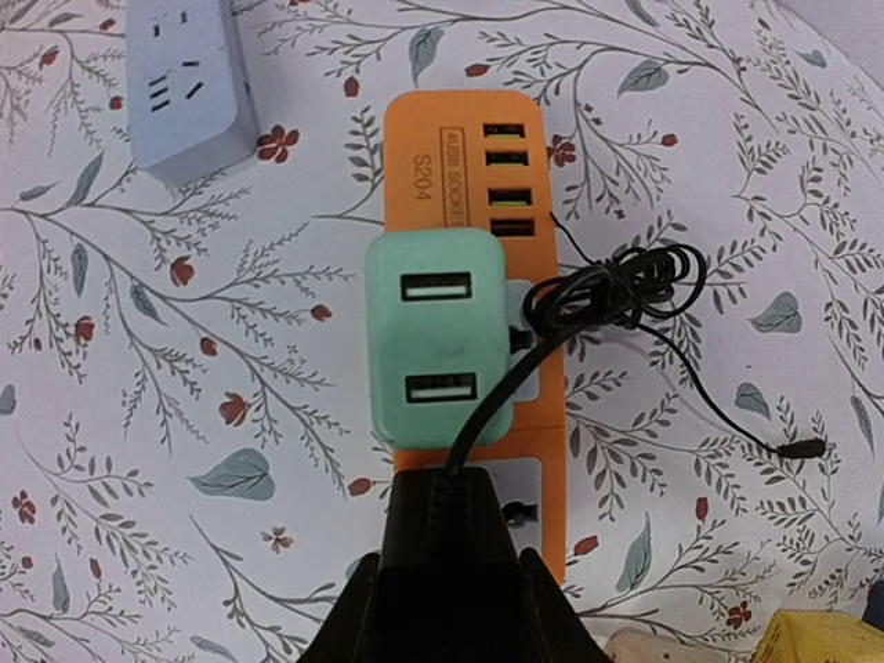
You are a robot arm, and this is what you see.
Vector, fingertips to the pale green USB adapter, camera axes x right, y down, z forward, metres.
[-0.003, -0.063, 0.009]
